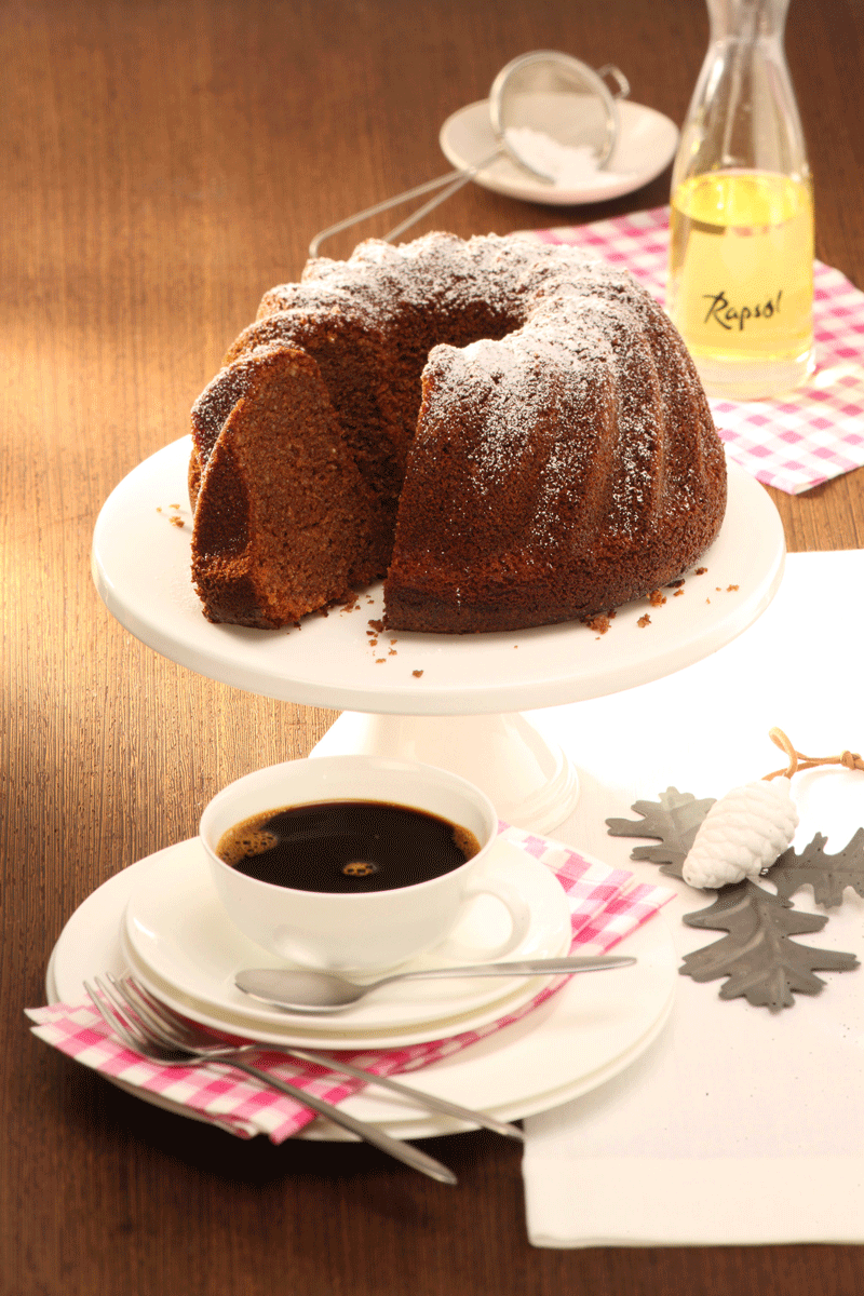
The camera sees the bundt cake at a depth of 94.6 centimeters.
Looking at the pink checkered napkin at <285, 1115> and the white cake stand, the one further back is the white cake stand.
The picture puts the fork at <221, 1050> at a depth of 75.9 centimeters.
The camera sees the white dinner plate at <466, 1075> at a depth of 75.9 centimeters.
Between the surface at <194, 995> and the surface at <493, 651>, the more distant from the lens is the surface at <493, 651>.
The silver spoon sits 76.9 centimeters from the camera.
